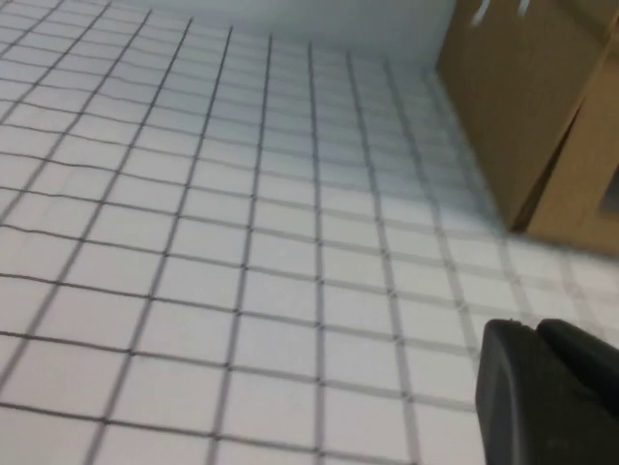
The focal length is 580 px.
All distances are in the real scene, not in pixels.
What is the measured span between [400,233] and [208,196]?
0.473ft

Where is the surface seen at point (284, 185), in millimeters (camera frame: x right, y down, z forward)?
(-14, -42, 452)

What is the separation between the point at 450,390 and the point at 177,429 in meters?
0.151

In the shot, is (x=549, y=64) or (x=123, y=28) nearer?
(x=549, y=64)

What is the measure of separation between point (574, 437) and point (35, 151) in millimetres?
412

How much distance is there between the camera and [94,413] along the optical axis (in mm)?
259

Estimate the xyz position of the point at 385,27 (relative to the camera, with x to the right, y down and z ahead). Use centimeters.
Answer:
(9.5, -24.6, 68.1)

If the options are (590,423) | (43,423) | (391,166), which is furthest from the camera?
(391,166)

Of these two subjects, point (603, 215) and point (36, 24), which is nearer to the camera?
point (603, 215)

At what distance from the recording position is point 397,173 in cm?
51.2

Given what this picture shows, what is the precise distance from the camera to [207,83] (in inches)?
22.43

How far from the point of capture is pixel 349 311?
0.355 m

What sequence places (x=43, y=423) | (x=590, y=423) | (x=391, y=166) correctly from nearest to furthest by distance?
(x=590, y=423) → (x=43, y=423) → (x=391, y=166)

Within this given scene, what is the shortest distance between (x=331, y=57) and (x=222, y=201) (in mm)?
362

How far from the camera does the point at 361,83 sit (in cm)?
66.0

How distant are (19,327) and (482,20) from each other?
0.503 m

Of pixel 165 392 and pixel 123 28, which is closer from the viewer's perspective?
pixel 165 392

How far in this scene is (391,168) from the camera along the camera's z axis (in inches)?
20.36

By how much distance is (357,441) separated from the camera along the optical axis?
0.916 feet

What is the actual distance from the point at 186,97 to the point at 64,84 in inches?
4.02

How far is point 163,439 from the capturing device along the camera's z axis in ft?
0.844

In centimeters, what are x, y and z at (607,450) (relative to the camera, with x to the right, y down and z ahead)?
(3.7, 2.6, 7.2)

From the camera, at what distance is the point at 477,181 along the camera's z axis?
532mm
